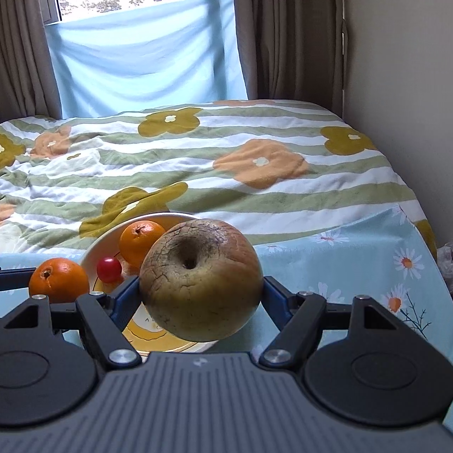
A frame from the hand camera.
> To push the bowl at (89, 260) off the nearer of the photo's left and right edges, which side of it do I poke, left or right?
right
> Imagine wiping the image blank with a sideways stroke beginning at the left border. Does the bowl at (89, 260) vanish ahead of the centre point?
yes
